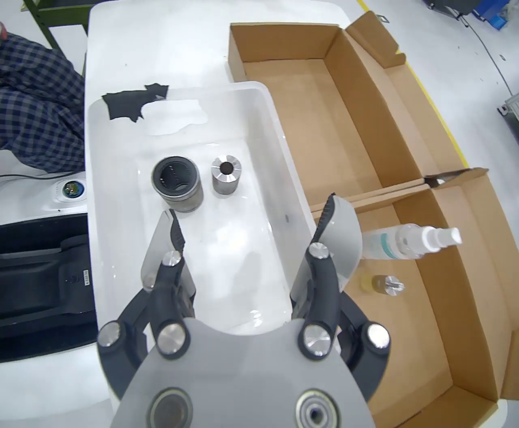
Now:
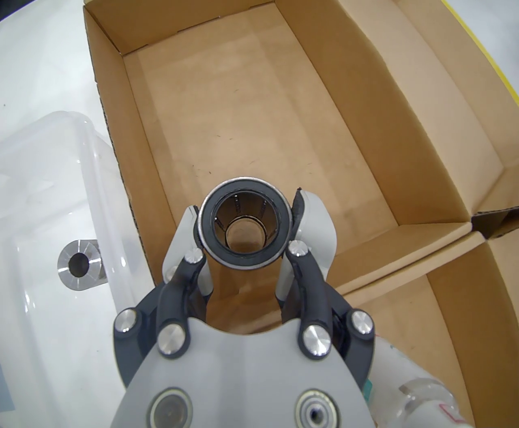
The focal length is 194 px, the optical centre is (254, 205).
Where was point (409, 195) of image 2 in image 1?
[391, 171]
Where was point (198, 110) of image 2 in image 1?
[279, 107]
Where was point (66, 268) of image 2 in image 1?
[219, 168]
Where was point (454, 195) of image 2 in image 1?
[414, 167]
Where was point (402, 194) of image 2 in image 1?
[387, 171]
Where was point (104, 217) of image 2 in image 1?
[282, 134]
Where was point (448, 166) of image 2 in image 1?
[411, 154]
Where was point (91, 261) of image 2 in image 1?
[237, 166]
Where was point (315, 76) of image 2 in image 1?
[343, 106]
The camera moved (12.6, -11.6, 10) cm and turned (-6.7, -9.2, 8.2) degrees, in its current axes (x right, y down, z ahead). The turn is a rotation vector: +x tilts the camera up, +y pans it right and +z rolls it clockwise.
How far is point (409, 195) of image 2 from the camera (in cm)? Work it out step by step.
Match in image 1: (391, 171)
Lens distortion: too large to triangulate
Depth ≈ 15.8 cm
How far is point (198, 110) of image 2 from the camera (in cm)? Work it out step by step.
Match in image 1: (279, 107)
Lens distortion: small
Corrected for the turn = (279, 107) rotated by (6.7, 9.2, -8.2) degrees = (297, 68)
Disparity in x = 297 − 198 = 99 px
Pixels from centre = 297 − 254 = 43 px
Depth = (focal length × move right − pixels from centre × move ahead) ÷ disparity = (194 × 12.6 − 43 × 10) ÷ 99 = (2444.4 − 430) ÷ 99 = 2014.4 ÷ 99 = 20.3 cm
